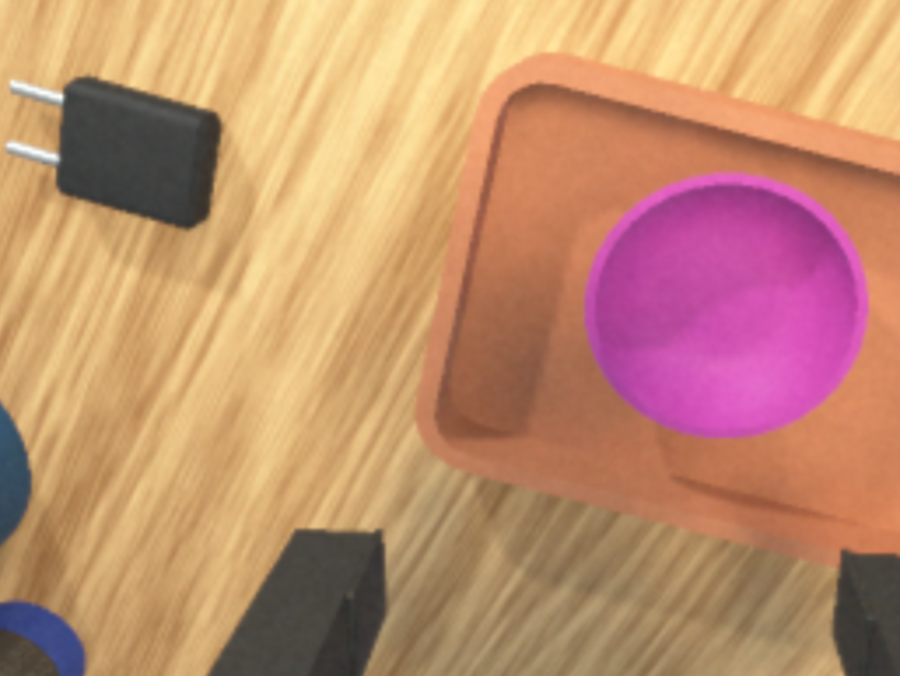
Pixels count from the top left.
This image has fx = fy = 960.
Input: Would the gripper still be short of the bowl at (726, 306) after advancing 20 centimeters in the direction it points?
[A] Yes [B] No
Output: [B] No
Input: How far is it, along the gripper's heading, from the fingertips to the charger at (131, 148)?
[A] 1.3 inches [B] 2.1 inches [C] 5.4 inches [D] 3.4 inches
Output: [C] 5.4 inches
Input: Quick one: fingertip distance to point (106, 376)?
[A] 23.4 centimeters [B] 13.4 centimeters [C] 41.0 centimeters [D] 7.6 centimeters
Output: [A] 23.4 centimeters
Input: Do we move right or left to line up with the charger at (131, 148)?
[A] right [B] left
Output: [B] left
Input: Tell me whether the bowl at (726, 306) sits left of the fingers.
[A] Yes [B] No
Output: [B] No
